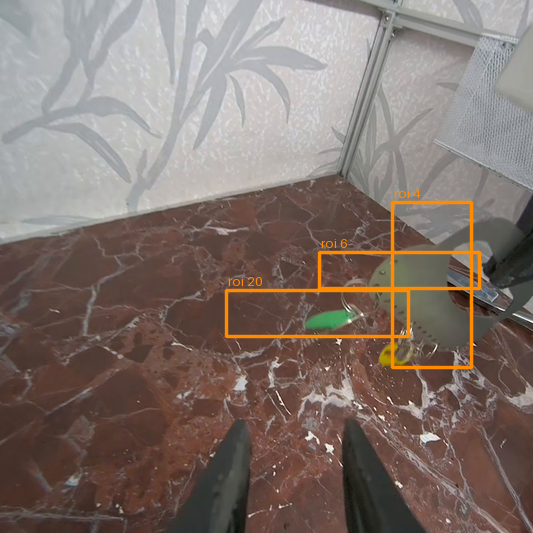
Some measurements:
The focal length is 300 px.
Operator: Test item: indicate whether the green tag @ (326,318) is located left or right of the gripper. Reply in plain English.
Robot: Right, that's it.
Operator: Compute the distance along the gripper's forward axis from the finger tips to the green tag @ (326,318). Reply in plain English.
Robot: I'd say 31.4 cm.
